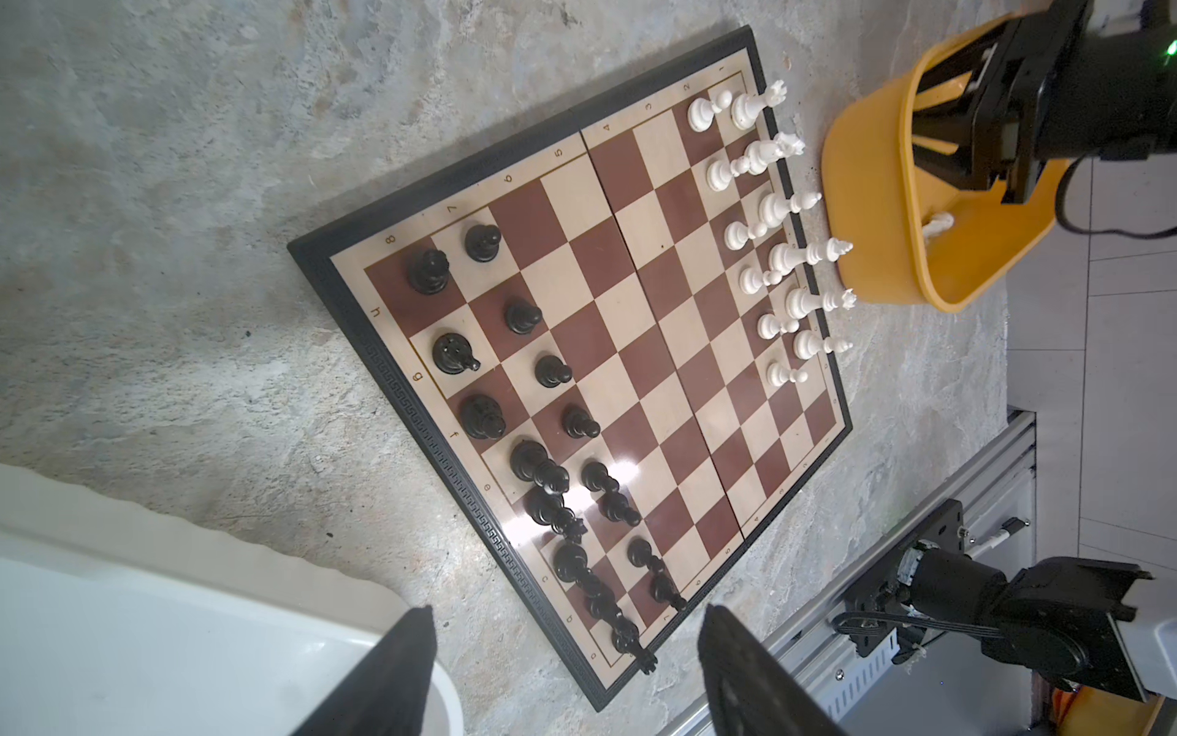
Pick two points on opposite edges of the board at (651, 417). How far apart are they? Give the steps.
Actual size ≈ 28.9 cm
Edges: (518, 135), (725, 572)
Size in the image = sqrt((725 - 518)^2 + (572 - 135)^2) = 484 px
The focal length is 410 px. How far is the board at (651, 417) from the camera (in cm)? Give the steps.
Depth = focal length * actual size / size in the image = 410 * 28.9 / 484 = 24.5 cm
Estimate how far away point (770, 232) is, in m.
0.282
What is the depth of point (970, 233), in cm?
36.7
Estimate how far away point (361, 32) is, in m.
0.182
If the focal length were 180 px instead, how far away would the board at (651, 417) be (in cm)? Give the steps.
Depth = focal length * actual size / size in the image = 180 * 28.9 / 484 = 10.7 cm
